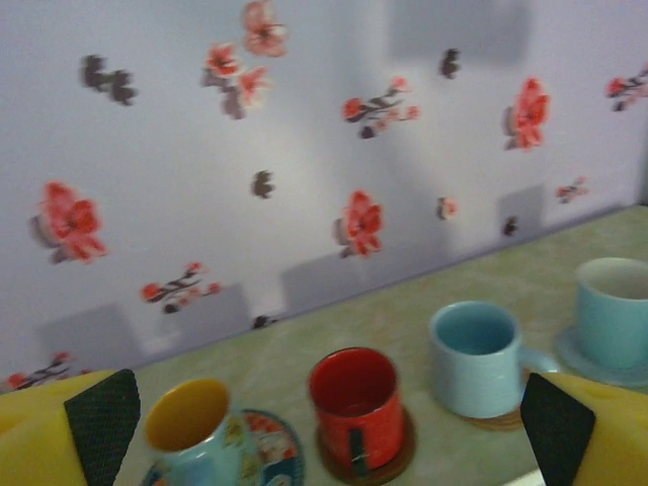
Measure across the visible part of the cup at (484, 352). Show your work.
Actual size ≈ 12.1 cm
Opposite edges: (436, 397), (517, 323)
Apparent size = √((517 − 436)² + (397 − 323)²) = 110 px
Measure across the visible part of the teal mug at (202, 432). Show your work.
Actual size ≈ 9.2 cm
Opposite edges: (145, 432), (249, 432)
Apparent size = 249 − 145 = 104 px
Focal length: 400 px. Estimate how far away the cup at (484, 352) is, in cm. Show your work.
Distance from the camera = focal length × actual size ÷ apparent size = 400 × 12.1 ÷ 110 = 44.0 cm
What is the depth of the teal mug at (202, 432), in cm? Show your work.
Distance from the camera = focal length × actual size ÷ apparent size = 400 × 9.2 ÷ 104 = 35.4 cm
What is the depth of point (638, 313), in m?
0.389
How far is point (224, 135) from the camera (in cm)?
54.5
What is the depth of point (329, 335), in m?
0.595
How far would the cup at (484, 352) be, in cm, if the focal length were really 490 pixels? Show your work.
Distance from the camera = focal length × actual size ÷ apparent size = 490 × 12.1 ÷ 110 = 53.9 cm
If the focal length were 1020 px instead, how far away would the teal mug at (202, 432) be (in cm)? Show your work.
Distance from the camera = focal length × actual size ÷ apparent size = 1020 × 9.2 ÷ 104 = 90.2 cm
